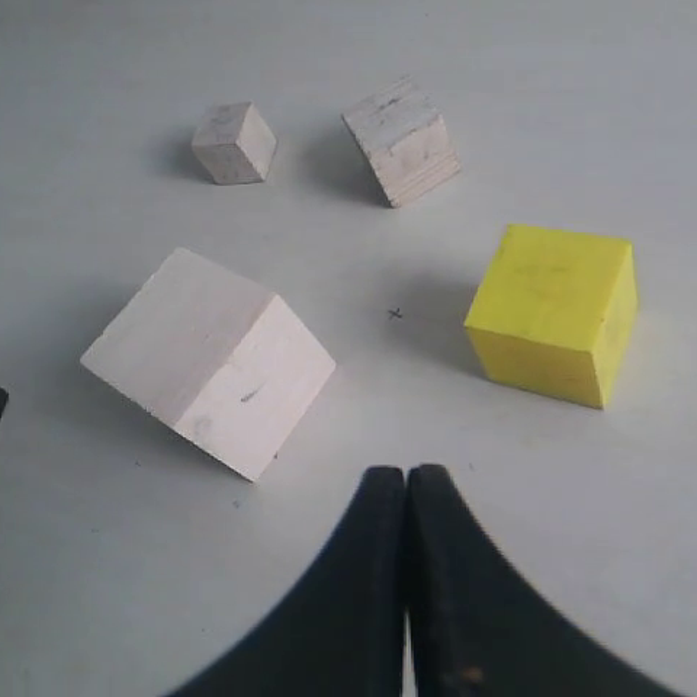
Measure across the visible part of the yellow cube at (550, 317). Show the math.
Actual size ≈ 8.1 cm
Endpoints: (531, 390), (574, 232)
Size in pixels = √((574 − 531)² + (390 − 232)²) = 164 px
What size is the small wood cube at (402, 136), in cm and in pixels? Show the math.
Actual size ≈ 6.7 cm
Endpoints: (378, 93), (431, 188)
Size in pixels = √((431 − 378)² + (188 − 93)²) = 109 px
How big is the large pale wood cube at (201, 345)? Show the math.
Actual size ≈ 11.1 cm
Endpoints: (132, 297), (302, 416)
Size in pixels = √((302 − 132)² + (416 − 297)²) = 208 px
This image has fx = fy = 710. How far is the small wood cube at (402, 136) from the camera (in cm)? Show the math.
Depth = focal length × actual size ÷ size in pixels = 710 × 6.7 ÷ 109 = 43.6 cm
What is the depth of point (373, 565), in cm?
8.4
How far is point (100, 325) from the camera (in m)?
0.498
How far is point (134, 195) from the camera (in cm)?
56.0
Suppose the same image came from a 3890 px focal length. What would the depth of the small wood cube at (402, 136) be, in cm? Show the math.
Depth = focal length × actual size ÷ size in pixels = 3890 × 6.7 ÷ 109 = 239.1 cm
